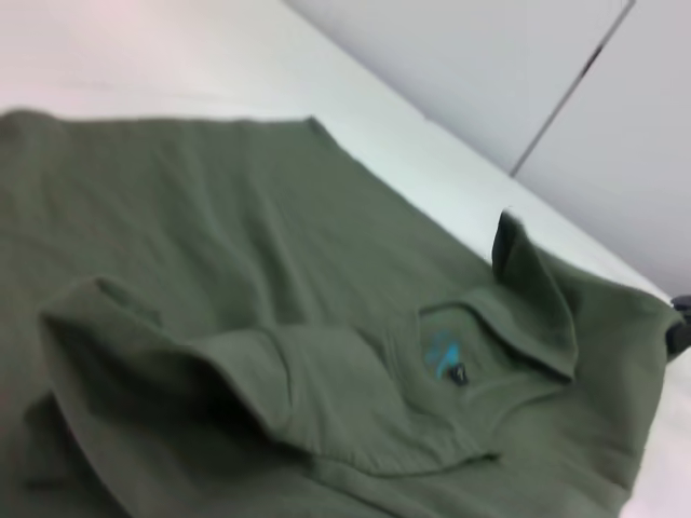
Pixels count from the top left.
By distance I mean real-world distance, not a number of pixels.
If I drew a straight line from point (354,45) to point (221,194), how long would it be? Approx. 72.9 centimeters
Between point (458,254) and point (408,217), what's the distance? Approx. 6.0 centimeters
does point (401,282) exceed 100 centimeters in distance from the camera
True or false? False
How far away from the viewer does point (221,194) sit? Approx. 47.9 centimeters
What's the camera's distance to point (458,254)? Approx. 58.2 centimeters
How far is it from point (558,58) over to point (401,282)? Approx. 59.3 centimeters
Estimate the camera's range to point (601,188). Approx. 93.1 centimeters
